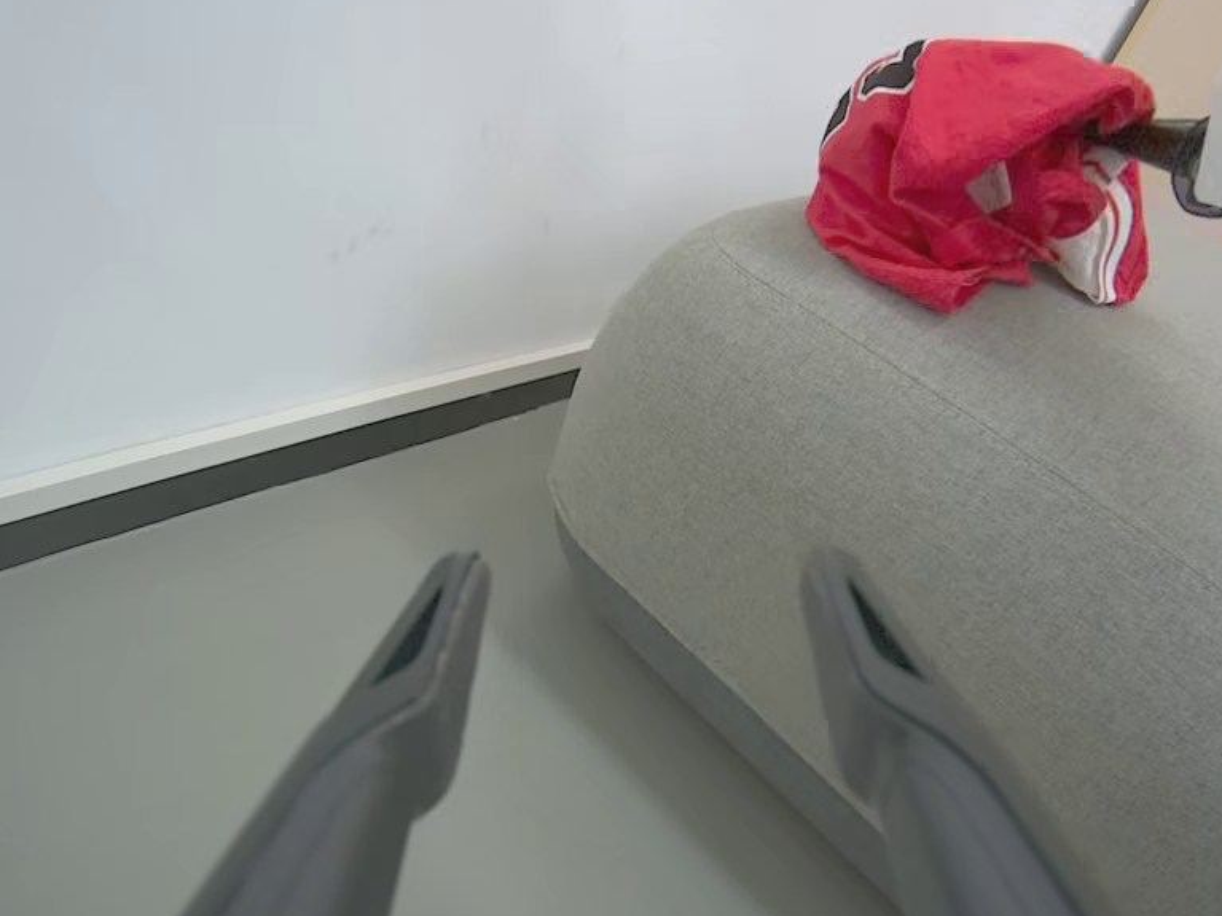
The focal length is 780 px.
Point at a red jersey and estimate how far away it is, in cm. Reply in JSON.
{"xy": [959, 158], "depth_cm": 36.4}
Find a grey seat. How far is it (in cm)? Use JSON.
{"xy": [1120, 540], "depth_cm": 34.1}
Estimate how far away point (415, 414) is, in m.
0.706
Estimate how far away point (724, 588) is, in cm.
45.8
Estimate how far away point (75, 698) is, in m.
0.464
